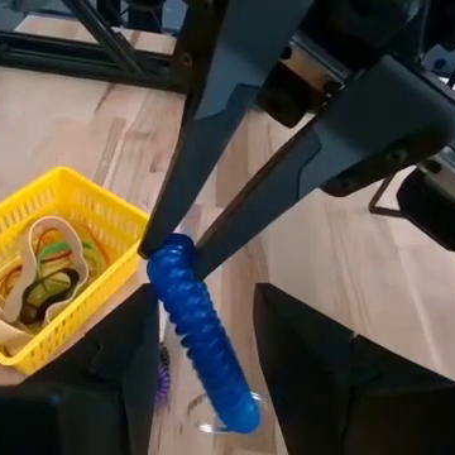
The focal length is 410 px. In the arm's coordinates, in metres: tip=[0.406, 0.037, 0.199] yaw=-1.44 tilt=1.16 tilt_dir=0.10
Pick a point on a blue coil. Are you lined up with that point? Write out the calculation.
Blue coil: at (182, 291)
Going straight down, the gripper lands at: (214, 297)
Error right in the image ≈ -0.010 m
Error up in the image ≈ -0.007 m
Image right, in the arm's axes = (cos(yaw), sin(yaw)) = (cos(-1.44), sin(-1.44)) = (0.130, -0.991)
Image up, in the arm's axes = (-sin(yaw), cos(yaw)) = (0.991, 0.130)
Move = error right · image right + error up · image up = -0.010 · (0.130, -0.991) + (-0.007) · (0.991, 0.130) = (-0.008, 0.009) m
Target = tip + move = (0.406, 0.037) + (-0.008, 0.009) = (0.398, 0.046) m
Distance to move = √((-0.008)² + 0.009²) = 0.012 m
Lined up (within 0.02 m)? 0.012 < 0.02, so yes
